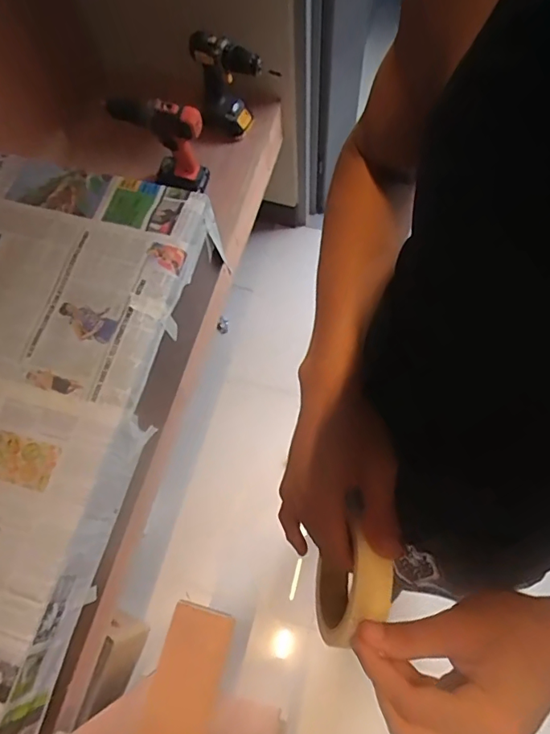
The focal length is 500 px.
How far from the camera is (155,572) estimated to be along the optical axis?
4.323 ft

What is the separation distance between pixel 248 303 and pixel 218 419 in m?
0.367

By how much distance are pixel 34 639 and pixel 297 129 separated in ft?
3.611

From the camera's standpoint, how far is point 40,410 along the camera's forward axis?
717mm

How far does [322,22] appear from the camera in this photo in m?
0.971

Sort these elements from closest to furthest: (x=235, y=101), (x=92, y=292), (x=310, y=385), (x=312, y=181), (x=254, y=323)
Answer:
(x=310, y=385), (x=92, y=292), (x=235, y=101), (x=312, y=181), (x=254, y=323)

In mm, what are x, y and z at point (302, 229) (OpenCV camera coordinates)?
(92, -453, 1644)

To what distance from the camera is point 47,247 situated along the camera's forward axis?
79.8cm

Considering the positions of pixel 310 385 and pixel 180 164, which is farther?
pixel 180 164

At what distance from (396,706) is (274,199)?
1344 mm

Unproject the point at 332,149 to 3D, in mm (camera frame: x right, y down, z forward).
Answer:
(155, -585, 1338)

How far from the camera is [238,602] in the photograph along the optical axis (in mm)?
1349

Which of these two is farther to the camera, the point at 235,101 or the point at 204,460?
the point at 204,460

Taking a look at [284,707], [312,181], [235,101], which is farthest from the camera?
[312,181]

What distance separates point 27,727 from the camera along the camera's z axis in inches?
26.06

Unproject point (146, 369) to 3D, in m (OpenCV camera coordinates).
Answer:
(-0.190, 0.003, 0.736)

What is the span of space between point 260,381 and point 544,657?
1314mm

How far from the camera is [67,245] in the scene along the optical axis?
79.4cm

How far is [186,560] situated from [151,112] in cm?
107.6

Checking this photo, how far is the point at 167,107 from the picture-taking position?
2.859 ft

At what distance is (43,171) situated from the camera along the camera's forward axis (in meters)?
0.823

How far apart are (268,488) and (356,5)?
121.2 cm
